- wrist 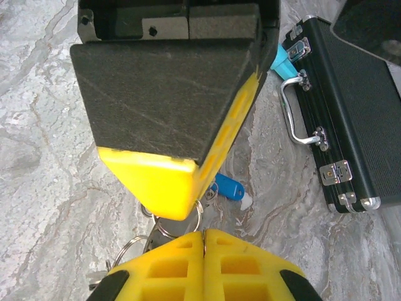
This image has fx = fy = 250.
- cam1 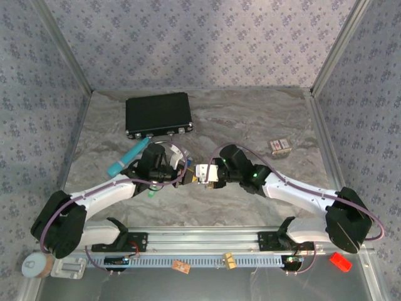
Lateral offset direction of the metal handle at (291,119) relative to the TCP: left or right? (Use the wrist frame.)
Right.
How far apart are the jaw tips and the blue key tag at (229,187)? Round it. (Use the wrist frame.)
Roughly 17 cm.
